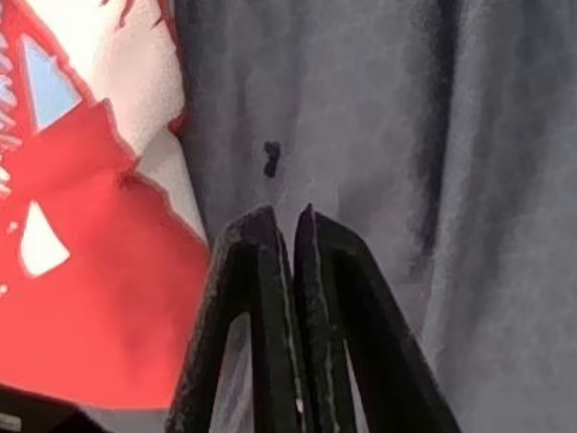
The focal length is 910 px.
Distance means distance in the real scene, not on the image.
Going straight from pixel (19, 192) to pixel (428, 168) covers 0.09 m.
In this image, the depth of pixel (428, 168) is roughly 0.21 m.
The estimated depth of pixel (447, 340) from the camera is 0.22 m.
